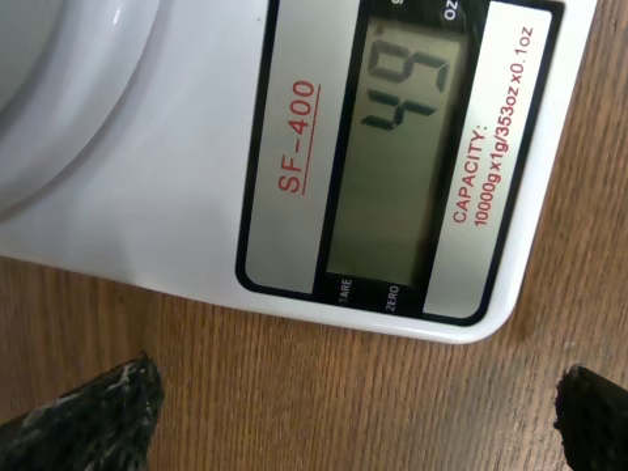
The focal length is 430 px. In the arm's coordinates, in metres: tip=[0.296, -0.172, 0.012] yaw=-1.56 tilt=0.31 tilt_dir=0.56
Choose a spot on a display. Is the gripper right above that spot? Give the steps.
Display: pixel (414, 54)
Spot straight below the gripper: (376, 345)
Error right in the picture ≈ 0.010 m
Error up in the picture ≈ 0.071 m
Picture right, in the arm's axes = (cos(yaw), sin(yaw)) = (cos(-1.56), sin(-1.56)) = (0.011, -1.000)
Picture up, in the arm's axes = (-sin(yaw), cos(yaw)) = (1.000, 0.011)
Move = error right × picture right + error up × picture up = 0.010 × (0.011, -1.000) + 0.071 × (1.000, 0.011) = (0.071, -0.009) m
New position = tip + move = (0.296, -0.172) + (0.071, -0.009) = (0.367, -0.181) m
Distance to move = √(0.071² + (-0.009)²) = 0.072 m
Lined up (within 0.02 m)? 0.072 ≥ 0.02, so no
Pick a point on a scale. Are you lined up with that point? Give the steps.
Scale: pixel (312, 190)
Spot straight below the gripper: (376, 345)
Error right in the picture ≈ -0.011 m
Error up in the picture ≈ 0.044 m
Picture right, in the arm's axes = (cos(yaw), sin(yaw)) = (cos(-1.56), sin(-1.56)) = (0.011, -1.000)
Picture up, in the arm's axes = (-sin(yaw), cos(yaw)) = (1.000, 0.011)
Move = error right × picture right + error up × picture up = -0.011 × (0.011, -1.000) + 0.044 × (1.000, 0.011) = (0.044, 0.011) m
New position = tip + move = (0.296, -0.172) + (0.044, 0.011) = (0.340, -0.161) m
Distance to move = √(0.044² + 0.011²) = 0.045 m
Lined up (within 0.02 m)? 0.045 ≥ 0.02, so no
